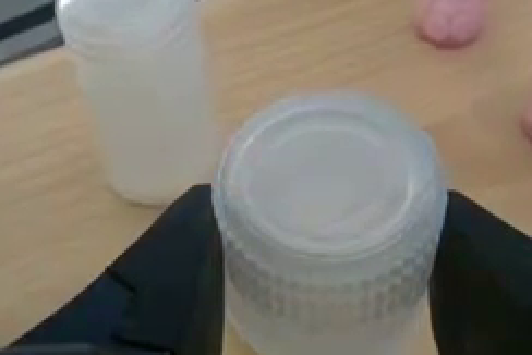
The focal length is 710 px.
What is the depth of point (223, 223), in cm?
9.5
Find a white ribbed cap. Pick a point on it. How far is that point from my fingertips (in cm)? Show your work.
Where the fingertips would meet: pixel (333, 234), depth ≈ 11.0 cm
White ribbed cap: pixel (328, 260), depth ≈ 8.5 cm
Ahead = object depth - fingertip depth = 8.5 - 11.0 = -2.5 cm
Right of the fingertips ≈ -0.3 cm
Down from the fingertips ≈ -0.1 cm
Distance = √(ahead² + right² + down²) = √((-2.5)² + (-0.3)² + (-0.1)²) = 2.5 cm
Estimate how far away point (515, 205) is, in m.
0.186
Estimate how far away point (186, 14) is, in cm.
16.6
